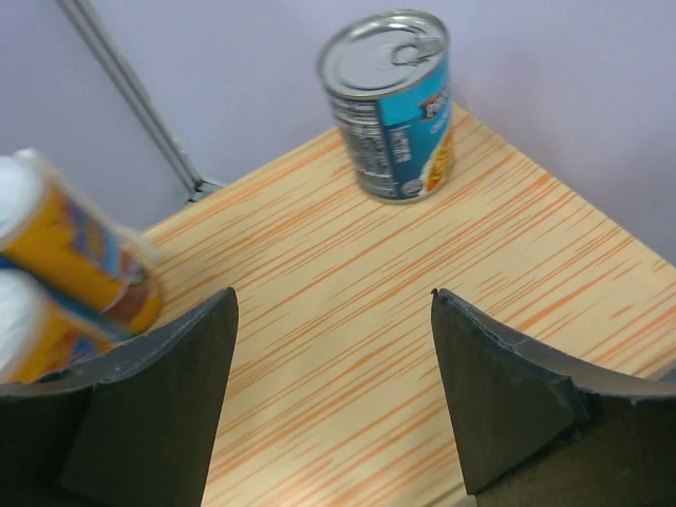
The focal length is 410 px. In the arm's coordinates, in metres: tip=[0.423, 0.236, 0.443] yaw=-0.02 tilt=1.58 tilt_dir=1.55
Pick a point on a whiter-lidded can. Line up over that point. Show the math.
Whiter-lidded can: at (383, 66)
Going straight down, the gripper lands at: (378, 416)
Error right in the image ≈ 0.031 m
Error up in the image ≈ 0.181 m
Image right, in the arm's axes = (cos(yaw), sin(yaw)) = (cos(-0.02), sin(-0.02)) = (1.000, -0.020)
Image up, in the arm's axes = (-sin(yaw), cos(yaw)) = (0.020, 1.000)
Move = error right × image right + error up × image up = 0.031 × (1.000, -0.020) + 0.181 × (0.020, 1.000) = (0.035, 0.180) m
New position = tip + move = (0.423, 0.236) + (0.035, 0.180) = (0.458, 0.416) m
Length of the move = √(0.035² + 0.180²) = 0.183 m
Lined up already (within 0.02 m)? 0.183 ≥ 0.02, so no
